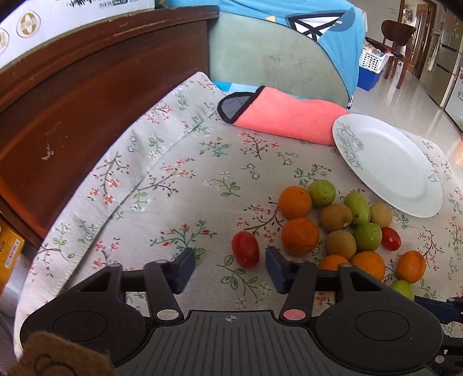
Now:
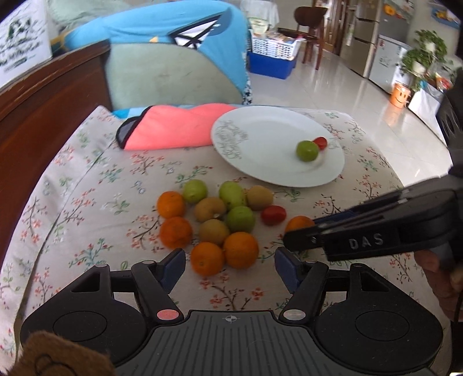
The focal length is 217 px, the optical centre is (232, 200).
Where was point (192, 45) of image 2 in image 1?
[310, 35]
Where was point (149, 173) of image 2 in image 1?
[263, 158]
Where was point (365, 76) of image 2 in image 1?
[441, 106]
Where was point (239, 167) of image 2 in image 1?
[362, 179]
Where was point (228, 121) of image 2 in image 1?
[346, 125]
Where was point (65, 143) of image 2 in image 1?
[161, 100]
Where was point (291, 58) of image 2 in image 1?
[378, 71]
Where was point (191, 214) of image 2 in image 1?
[314, 218]
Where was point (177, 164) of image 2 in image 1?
[294, 156]
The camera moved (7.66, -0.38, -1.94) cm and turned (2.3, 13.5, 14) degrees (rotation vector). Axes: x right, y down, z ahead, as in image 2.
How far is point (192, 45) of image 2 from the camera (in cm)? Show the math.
Match in image 1: (310, 35)
Lens distortion: too large to triangulate
Estimated depth: about 34.7 cm
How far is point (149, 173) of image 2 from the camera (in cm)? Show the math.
Match in image 1: (263, 158)
Lens distortion: too large to triangulate
Estimated depth: about 27.2 cm
